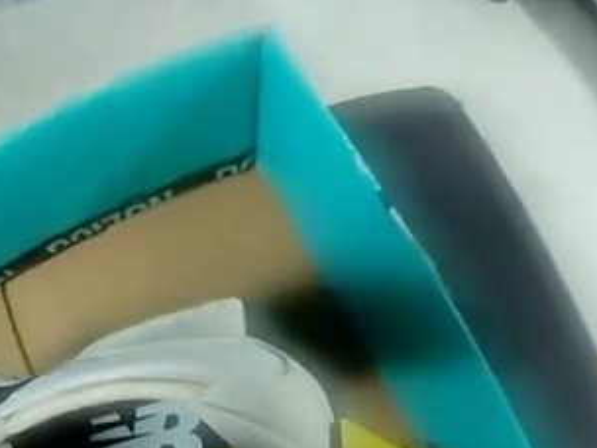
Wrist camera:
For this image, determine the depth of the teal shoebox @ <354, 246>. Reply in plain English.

The distance from the camera to the teal shoebox @ <354, 246> is 244 millimetres.

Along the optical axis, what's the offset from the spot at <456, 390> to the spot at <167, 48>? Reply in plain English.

Depth-wise, the spot at <167, 48> exceeds the spot at <456, 390> by 1202 millimetres.

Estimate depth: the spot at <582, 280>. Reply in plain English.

The z-distance from the camera to the spot at <582, 280> is 1253 millimetres.

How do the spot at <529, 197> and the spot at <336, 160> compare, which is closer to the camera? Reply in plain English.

Between the spot at <529, 197> and the spot at <336, 160>, the one that comes first in depth is the spot at <336, 160>.

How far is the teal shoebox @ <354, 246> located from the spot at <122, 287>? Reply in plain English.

From the teal shoebox @ <354, 246> to the spot at <122, 287> it is 187 millimetres.

